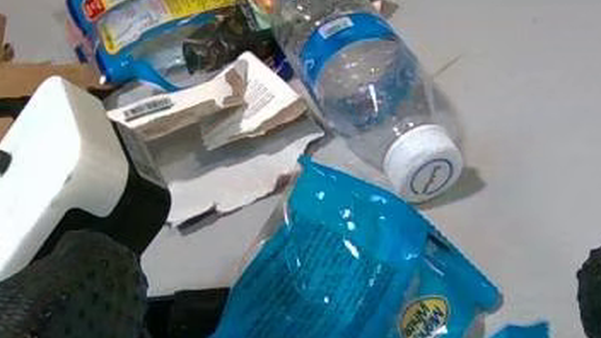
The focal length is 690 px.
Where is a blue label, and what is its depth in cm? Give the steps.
Pixel: (333, 34)
Opposite edges: (303, 65), (380, 18)
Apparent size = √((380 − 303)² + (65 − 18)²) = 90 px
Actual size ≈ 4.2 cm
Depth = focal length × actual size / apparent size = 690 × 4.2 / 90 = 32.2 cm
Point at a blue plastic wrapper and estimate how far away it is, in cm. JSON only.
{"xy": [352, 280], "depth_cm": 20.5}
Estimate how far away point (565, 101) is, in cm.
31.9
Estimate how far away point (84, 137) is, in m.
0.149
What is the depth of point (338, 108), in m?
0.310
